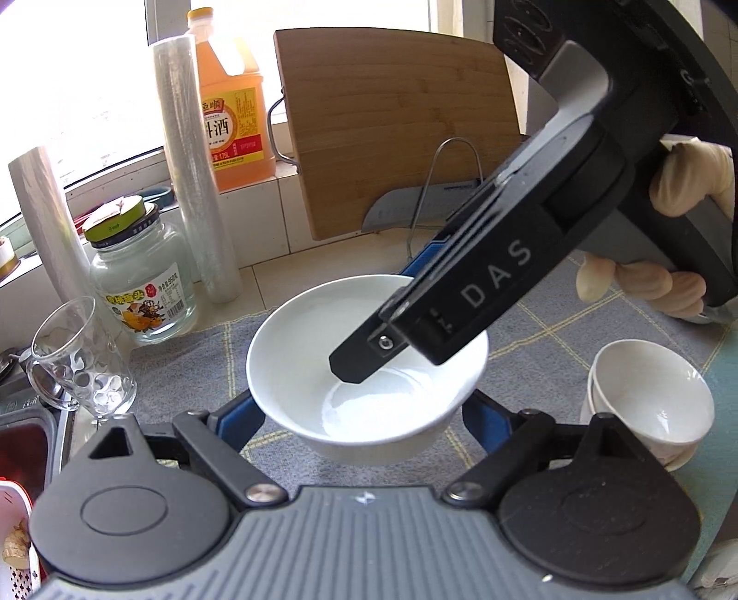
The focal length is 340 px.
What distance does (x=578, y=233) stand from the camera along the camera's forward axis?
2.66 inches

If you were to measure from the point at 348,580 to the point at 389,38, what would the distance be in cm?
47.3

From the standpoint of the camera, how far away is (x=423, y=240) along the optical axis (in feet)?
1.52

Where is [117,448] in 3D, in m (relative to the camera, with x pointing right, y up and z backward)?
(-0.070, -0.039, -0.073)

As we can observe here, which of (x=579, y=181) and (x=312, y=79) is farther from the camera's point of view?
(x=312, y=79)

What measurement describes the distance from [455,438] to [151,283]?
30.2cm

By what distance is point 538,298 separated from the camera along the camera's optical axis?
35.7 centimetres

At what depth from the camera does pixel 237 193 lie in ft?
1.25

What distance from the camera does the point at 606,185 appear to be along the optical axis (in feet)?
0.20

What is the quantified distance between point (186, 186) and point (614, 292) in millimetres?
513

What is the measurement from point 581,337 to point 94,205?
2.188 feet

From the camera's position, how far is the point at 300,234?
0.45 metres

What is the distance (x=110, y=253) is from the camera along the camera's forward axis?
26.1cm

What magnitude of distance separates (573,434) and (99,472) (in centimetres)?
12.9

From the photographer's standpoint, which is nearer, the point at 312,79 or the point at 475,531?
the point at 475,531

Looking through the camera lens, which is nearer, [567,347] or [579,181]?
[579,181]

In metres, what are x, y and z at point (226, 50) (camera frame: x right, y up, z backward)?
(-0.167, 0.313, -0.300)

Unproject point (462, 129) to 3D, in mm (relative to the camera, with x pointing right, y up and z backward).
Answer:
(131, 244, -403)

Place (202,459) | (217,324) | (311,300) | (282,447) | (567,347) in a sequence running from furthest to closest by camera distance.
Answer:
(217,324) > (567,347) > (282,447) > (311,300) > (202,459)

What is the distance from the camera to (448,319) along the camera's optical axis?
85 millimetres

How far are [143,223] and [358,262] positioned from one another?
258mm

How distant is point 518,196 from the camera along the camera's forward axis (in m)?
0.07

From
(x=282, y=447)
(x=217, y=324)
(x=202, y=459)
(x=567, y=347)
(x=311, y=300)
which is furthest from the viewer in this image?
(x=217, y=324)
